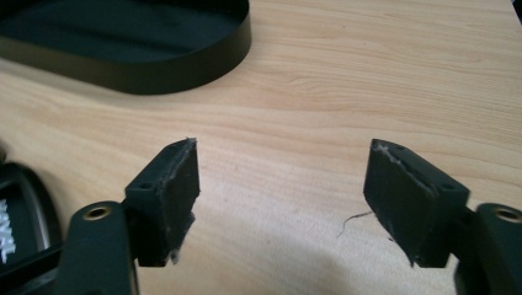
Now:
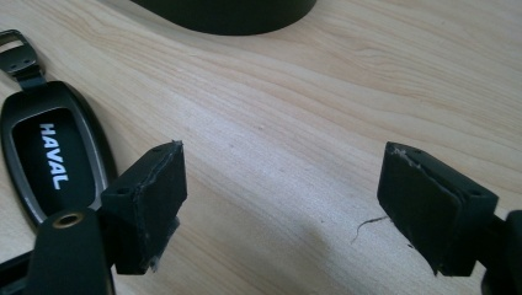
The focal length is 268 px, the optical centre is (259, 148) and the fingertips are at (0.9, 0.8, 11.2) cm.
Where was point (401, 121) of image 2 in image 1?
[337, 133]
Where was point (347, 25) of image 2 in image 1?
[278, 62]
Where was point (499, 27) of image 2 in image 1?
[415, 37]
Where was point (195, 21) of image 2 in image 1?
[142, 86]
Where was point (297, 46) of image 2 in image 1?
[234, 89]
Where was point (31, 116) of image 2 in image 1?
out of view
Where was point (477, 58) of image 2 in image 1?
[400, 66]
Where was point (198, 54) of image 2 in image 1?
[145, 114]
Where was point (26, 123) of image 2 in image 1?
out of view
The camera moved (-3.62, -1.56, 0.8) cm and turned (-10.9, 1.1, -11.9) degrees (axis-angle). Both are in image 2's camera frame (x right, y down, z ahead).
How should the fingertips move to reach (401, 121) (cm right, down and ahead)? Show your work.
Match in image 1: (337, 133)
Lens distortion: small
Without the rotation = (337, 133) rotated by (10.9, -1.1, 11.9) degrees = (340, 98)
Parallax in x = 340 - 401 = -61 px
Pixels from centre = 340 - 259 = 81 px
Depth = (focal length * move right - pixels from centre * move ahead) / parallax = (268 * (-3.62) - 81 * 0.8) / (-61) = (-970.16 - 64.8) / (-61) = -1034.96 / (-61) = 17.0 cm
Right of the camera = (x - centre x) * depth / focal length = (401 - 259) * 17.0 / 268 = 9.0 cm
Down from the camera = (y - centre y) * depth / focal length = (121 - 148) * 17.0 / 268 = -1.7 cm
From the fingertips = (right, down, depth) - fingertips = (9.0, -1.7, 17.0) - (0.9, 0.8, 11.2) = (8.1, -2.5, 5.8) cm
Between the fingers? no
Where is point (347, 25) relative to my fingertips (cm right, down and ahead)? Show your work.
Match in image 1: (278, 62)
Lens distortion: small
Without the rotation = (278, 62) rotated by (10.9, -1.1, 11.9) degrees = (299, 8)
Parallax in x = 299 - 347 = -48 px
Pixels from centre = 299 - 259 = 40 px
Depth = (focal length * move right - pixels from centre * move ahead) / parallax = (268 * (-3.62) - 40 * 0.8) / (-48) = (-970.16 - 32) / (-48) = -1002.16 / (-48) = 20.9 cm
Right of the camera = (x - centre x) * depth / focal length = (347 - 259) * 20.9 / 268 = 6.9 cm
Down from the camera = (y - centre y) * depth / focal length = (25 - 148) * 20.9 / 268 = -9.6 cm
From the fingertips = (right, down, depth) - fingertips = (6.9, -9.6, 20.9) - (0.9, 0.8, 11.2) = (6.0, -10.4, 9.7) cm
Between the fingers? no
